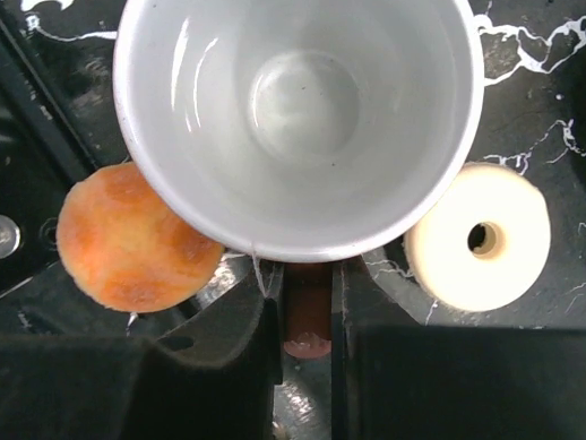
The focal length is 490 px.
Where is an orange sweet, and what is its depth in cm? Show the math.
Pixel: (139, 261)
Edges: (70, 192), (184, 299)
Span in pixels = sqrt((184 - 70)**2 + (299 - 192)**2) = 156 px
True span ~ 6.3 cm
Distance = focal length * true span / span in pixels = 490 * 6.3 / 156 = 19.8 cm
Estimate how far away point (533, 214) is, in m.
0.225
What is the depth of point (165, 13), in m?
0.106
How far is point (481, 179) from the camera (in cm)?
22.0
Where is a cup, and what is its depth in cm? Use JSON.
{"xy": [300, 78], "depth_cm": 14.9}
